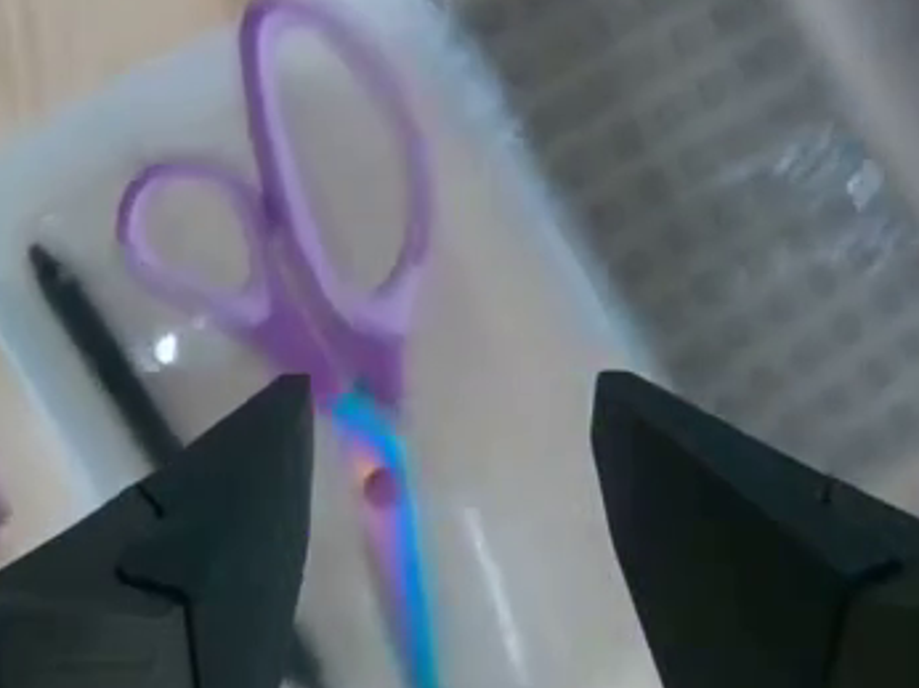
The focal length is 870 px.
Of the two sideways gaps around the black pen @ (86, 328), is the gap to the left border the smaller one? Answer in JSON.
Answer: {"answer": "yes"}
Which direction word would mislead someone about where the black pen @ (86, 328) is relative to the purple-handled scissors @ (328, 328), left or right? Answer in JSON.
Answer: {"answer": "right"}
